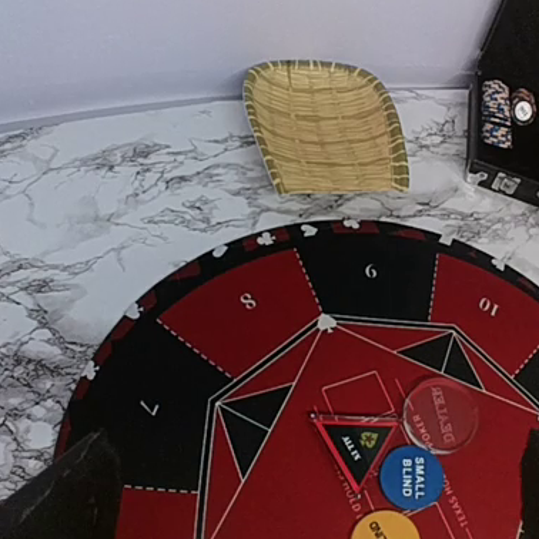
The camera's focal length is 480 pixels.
For the dealer disc @ [439, 408] to end up at the all-in triangle @ [357, 441], does it shift right or left?
Answer:
Left.
Which sideways move, left or right, lines the gripper up with the blue disc @ [411, 469]?
Answer:
Right.
Should the gripper be moved down or up in the picture so that it moves toward the blue disc @ [411, 469]?
Answer:
Down.
